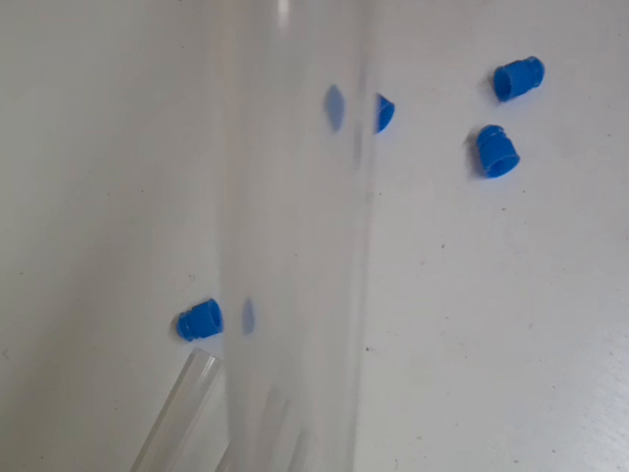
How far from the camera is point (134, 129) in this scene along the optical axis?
283 millimetres

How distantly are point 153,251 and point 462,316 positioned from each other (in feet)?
0.520

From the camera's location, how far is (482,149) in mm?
244

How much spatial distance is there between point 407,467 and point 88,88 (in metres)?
0.264

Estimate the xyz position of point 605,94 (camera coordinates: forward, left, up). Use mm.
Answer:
(255, -141, 63)

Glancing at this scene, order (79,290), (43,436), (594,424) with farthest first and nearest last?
(79,290) > (43,436) > (594,424)

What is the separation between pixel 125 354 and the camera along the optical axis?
0.785 ft

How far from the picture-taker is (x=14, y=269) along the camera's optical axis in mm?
263

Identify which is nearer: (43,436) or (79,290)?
(43,436)

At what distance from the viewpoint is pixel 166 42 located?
300 millimetres

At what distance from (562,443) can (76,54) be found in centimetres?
32.8

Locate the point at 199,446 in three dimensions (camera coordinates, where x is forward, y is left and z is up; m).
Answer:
(0.220, 0.054, -0.093)

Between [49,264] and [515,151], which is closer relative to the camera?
[515,151]

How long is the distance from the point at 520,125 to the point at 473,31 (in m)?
0.057

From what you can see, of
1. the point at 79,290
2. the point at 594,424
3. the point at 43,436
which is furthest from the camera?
the point at 79,290

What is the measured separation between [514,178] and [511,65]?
0.171 ft

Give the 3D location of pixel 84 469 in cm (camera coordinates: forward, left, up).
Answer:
(22.3, 11.2, -10.6)

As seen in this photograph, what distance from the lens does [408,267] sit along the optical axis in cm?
23.7

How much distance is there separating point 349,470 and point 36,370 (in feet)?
0.544

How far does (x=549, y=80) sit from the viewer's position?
26.1 cm

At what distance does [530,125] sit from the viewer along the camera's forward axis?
254mm

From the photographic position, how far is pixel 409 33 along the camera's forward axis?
28.0cm
